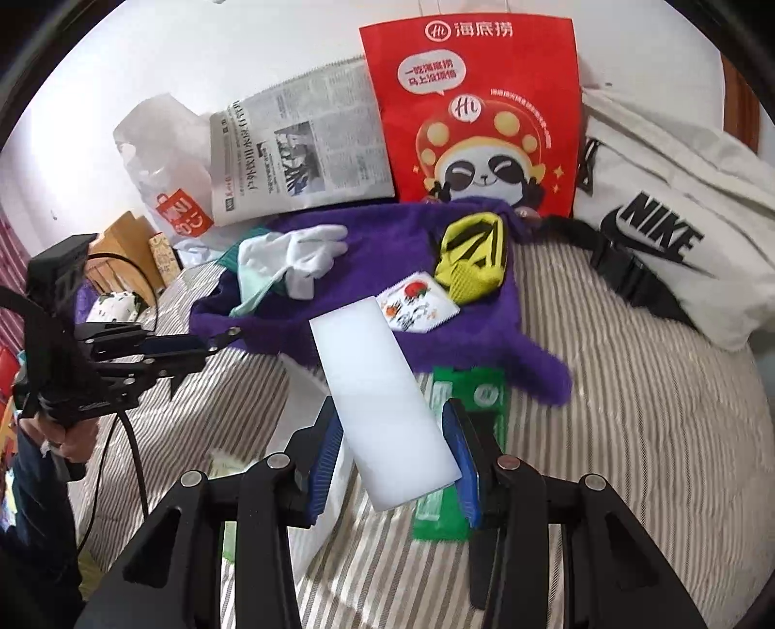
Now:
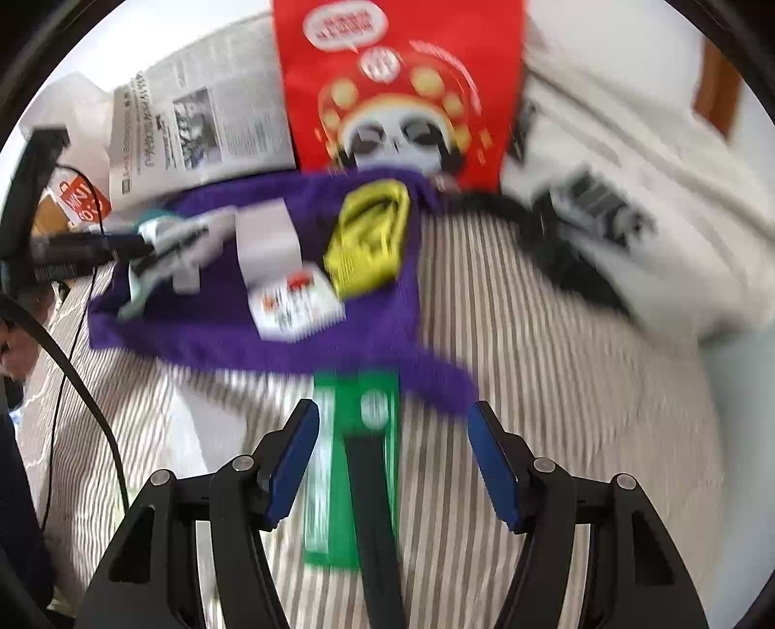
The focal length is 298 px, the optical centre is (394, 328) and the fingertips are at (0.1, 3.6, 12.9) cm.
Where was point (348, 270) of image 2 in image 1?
[459, 281]
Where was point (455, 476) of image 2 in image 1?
[553, 450]
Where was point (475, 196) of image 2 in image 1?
[553, 223]
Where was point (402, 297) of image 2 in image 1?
[508, 302]
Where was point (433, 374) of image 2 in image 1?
[536, 362]
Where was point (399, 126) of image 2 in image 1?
[486, 162]
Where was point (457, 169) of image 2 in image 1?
[536, 200]
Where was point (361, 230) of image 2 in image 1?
[465, 248]
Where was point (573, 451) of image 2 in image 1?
[648, 435]
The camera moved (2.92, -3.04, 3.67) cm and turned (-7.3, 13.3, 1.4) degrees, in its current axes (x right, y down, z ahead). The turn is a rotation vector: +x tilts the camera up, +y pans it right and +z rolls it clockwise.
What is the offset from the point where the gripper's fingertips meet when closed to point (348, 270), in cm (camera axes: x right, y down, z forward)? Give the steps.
Same point in image 1: (459, 281)
Lens distortion: too large to triangulate
Depth ≈ 21.1 cm
Right of the camera ≈ -3.3 cm
Down from the camera ≈ -4.3 cm
From the fingertips = (right, down, depth) − fingertips = (-3.3, -4.3, 21.1) − (0.1, 3.6, 12.9) = (-3.4, -7.9, 8.2) cm
Between the fingers? no
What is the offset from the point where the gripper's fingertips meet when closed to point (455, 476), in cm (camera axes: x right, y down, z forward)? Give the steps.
Same point in image 1: (553, 450)
Lens distortion: significant, but it mostly cancels in the depth
With the camera's turn undone = (553, 450) rotated by (7.3, -13.3, -1.4) degrees = (470, 397)
Shift in y = 397 − 476 = -79 px
Pixels from centre = 397 − 328 = 69 px
Depth = (focal length × move down − pixels from centre × move ahead) ÷ shift = (298 × (-3.04) − 69 × 3.67) ÷ (-79) = (-905.92 − 253.23) ÷ (-79) = -1159.15 ÷ (-79) = 14.7 cm
Right of the camera ≈ 3.4 cm
Down from the camera ≈ 8.1 cm
From the fingertips = (right, down, depth) − fingertips = (3.4, 8.1, 14.7) − (0.1, 3.6, 12.9) = (3.3, 4.5, 1.8) cm
Between the fingers? no
